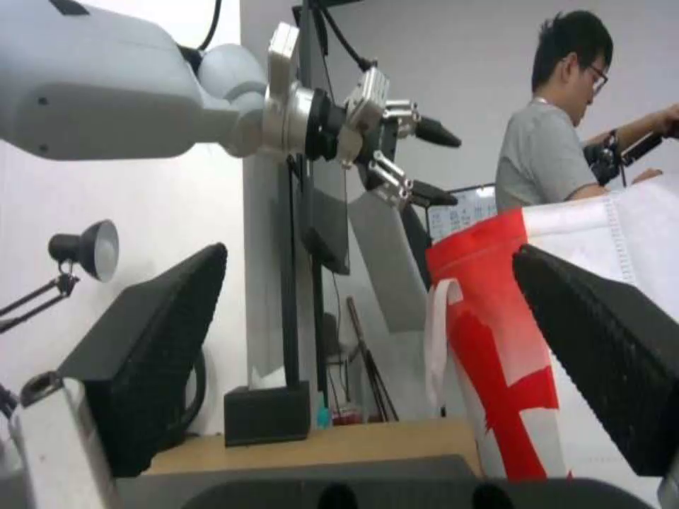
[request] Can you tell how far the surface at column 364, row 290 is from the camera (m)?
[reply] 3.467 m.
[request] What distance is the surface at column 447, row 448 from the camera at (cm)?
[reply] 70.2 cm.
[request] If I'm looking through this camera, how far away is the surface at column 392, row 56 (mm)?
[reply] 3682 mm.
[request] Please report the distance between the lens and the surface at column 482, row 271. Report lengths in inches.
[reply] 14.1 in.
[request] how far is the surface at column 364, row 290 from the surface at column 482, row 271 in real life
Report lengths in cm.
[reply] 312.2 cm.
